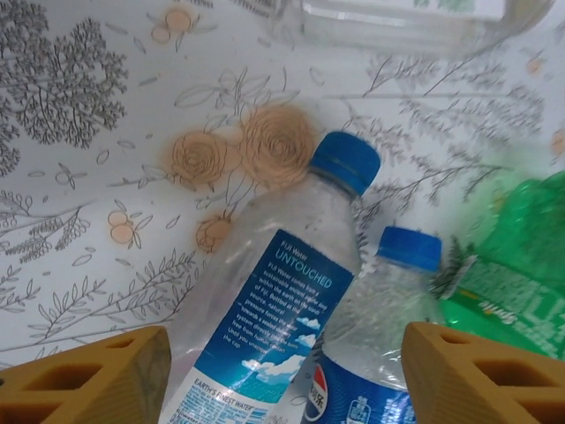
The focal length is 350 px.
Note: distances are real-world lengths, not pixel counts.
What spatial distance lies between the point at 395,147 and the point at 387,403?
13.4 cm

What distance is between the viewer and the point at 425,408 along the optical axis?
0.265 feet

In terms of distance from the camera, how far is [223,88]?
0.18 meters

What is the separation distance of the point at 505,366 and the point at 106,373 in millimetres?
80

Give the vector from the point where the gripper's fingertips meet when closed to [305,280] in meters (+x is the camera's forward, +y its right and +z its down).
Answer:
(0.041, 0.009, -0.009)

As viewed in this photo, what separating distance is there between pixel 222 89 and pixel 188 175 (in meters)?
0.05

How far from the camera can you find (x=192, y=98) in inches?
6.80

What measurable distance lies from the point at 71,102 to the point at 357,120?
0.14m

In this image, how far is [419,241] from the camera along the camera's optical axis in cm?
17.0

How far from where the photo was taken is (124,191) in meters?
0.17

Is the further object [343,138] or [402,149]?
[402,149]

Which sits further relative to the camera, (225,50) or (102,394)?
(225,50)

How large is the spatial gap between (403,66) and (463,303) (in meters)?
0.14

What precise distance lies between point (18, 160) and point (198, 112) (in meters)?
0.08

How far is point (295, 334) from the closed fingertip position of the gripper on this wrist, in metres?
0.04

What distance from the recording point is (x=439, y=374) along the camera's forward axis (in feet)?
0.24

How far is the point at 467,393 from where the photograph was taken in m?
0.06

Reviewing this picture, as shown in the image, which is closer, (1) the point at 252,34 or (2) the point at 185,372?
(2) the point at 185,372

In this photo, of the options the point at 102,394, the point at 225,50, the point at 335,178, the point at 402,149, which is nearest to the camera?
the point at 102,394

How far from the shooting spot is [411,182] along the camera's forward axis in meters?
0.21

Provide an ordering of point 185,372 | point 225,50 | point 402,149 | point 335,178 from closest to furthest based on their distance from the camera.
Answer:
point 185,372 < point 335,178 < point 225,50 < point 402,149

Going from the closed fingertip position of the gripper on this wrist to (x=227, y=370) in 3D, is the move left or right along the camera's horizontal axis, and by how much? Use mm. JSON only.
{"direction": "left", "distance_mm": 21}

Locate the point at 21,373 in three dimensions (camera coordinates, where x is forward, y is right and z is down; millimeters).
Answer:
(67, -50, 31)

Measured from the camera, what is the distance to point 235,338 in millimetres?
131

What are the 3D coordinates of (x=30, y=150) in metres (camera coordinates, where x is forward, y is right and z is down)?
(0.157, -0.113, -0.028)

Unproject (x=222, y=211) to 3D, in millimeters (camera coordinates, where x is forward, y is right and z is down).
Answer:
(181, -29, 0)

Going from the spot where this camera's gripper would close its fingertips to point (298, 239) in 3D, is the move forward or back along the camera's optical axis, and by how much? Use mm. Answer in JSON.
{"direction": "forward", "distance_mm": 40}
